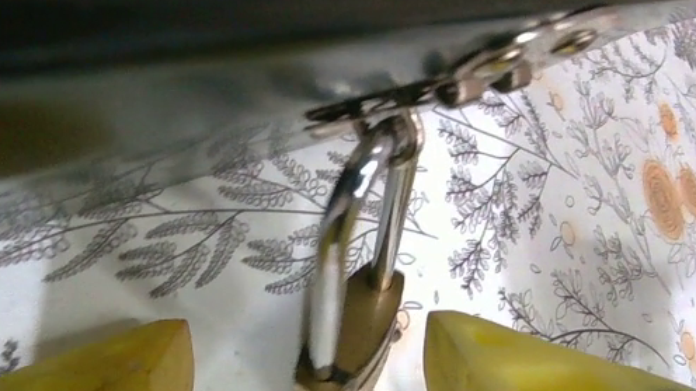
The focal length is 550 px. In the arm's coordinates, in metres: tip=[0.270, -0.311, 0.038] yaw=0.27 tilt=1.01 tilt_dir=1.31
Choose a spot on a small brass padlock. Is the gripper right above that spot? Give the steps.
Small brass padlock: at (341, 373)
Going straight down, the gripper lands at: (240, 344)
Offset right in the image ≈ 0.007 m
Offset up in the image ≈ -0.005 m
Image right, in the arm's axes = (cos(yaw), sin(yaw)) = (cos(0.27), sin(0.27)) = (0.964, 0.267)
Image up, in the arm's axes = (-sin(yaw), cos(yaw)) = (-0.267, 0.964)
Move = offset right × image right + offset up × image up = 0.007 × (0.964, 0.267) + (-0.005) × (-0.267, 0.964) = (0.008, -0.003) m
New position = tip + move = (0.270, -0.311) + (0.008, -0.003) = (0.278, -0.314) m
Distance to move = √(0.008² + (-0.003)²) = 0.009 m
Lined up (within 0.02 m)? 0.009 < 0.02, so yes
